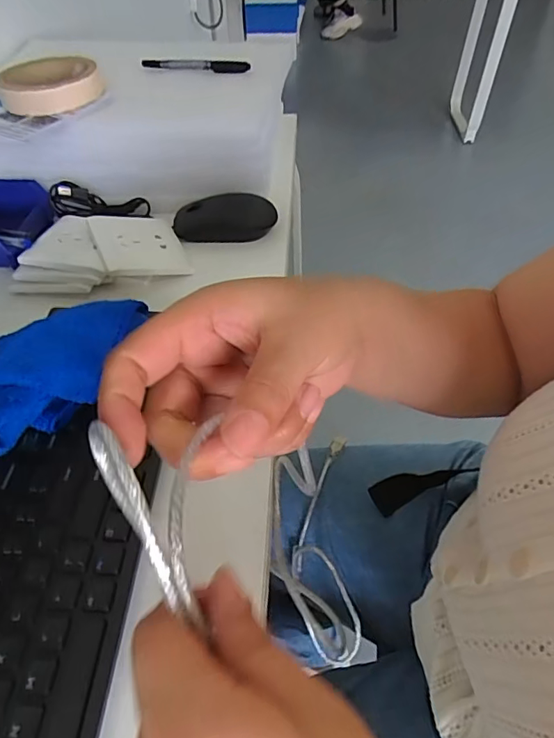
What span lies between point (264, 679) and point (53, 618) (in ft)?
0.564

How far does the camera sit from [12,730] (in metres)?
0.244

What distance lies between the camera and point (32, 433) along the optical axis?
34.2 centimetres

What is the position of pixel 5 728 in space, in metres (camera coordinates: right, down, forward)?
(-0.129, 0.169, 0.244)

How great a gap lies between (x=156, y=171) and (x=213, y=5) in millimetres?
1431

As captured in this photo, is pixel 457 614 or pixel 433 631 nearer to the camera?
pixel 457 614

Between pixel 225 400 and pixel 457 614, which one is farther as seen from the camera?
pixel 457 614

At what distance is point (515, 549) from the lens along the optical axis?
0.822 ft

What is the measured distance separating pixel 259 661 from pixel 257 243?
16.37 inches

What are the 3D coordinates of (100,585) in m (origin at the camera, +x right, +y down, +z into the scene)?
(-0.099, 0.120, 0.283)

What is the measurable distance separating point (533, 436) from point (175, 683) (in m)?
0.206

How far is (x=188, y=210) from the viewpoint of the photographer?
512mm

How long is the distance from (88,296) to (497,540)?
15.33 inches

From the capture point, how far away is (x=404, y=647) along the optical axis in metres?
0.498

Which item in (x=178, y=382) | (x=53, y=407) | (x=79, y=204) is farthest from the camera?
(x=79, y=204)

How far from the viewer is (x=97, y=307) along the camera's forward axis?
0.355m

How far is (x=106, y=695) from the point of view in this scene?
0.260m

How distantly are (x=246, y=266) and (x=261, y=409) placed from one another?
352 mm

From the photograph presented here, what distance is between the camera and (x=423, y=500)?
19.96 inches

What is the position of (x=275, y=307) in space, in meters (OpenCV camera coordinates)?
(-0.001, -0.027, 0.204)

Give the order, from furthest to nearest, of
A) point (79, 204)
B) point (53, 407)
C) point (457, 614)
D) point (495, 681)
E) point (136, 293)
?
point (79, 204)
point (136, 293)
point (53, 407)
point (457, 614)
point (495, 681)

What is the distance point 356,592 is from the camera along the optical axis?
1.700ft
